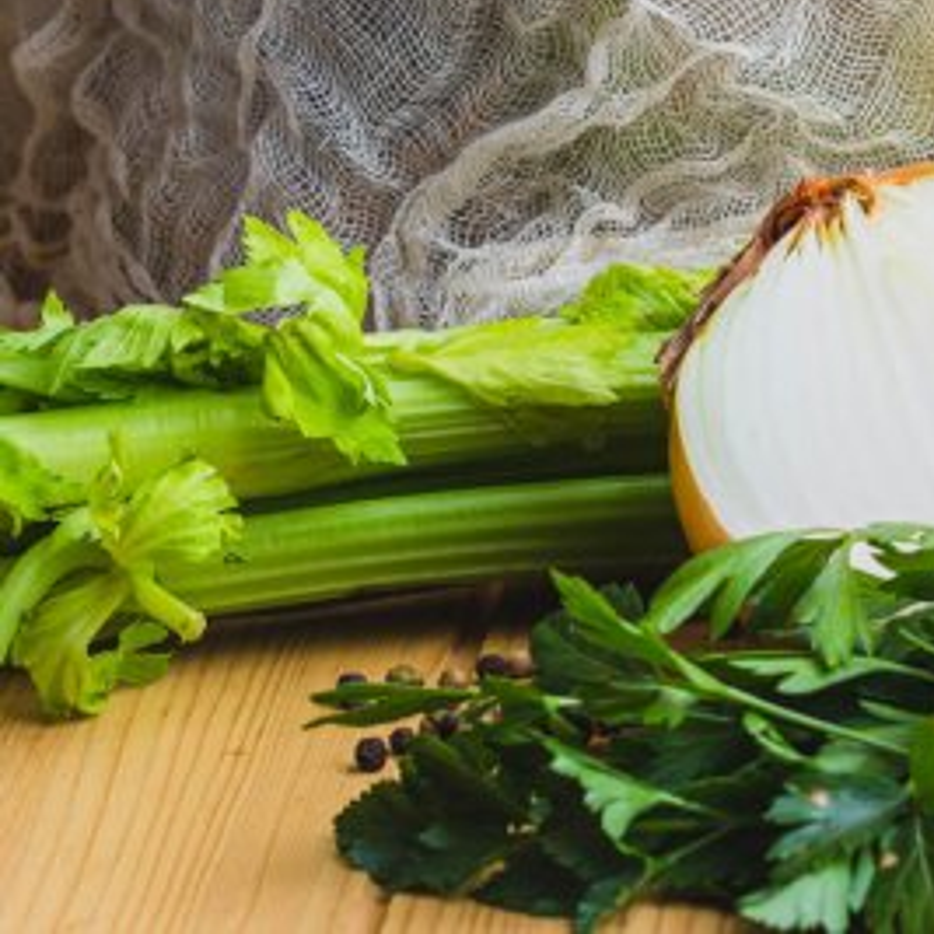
Tell me the distance from the camera to the celery stalk at column 439, row 543. Measure in inches.

About 31.8 inches

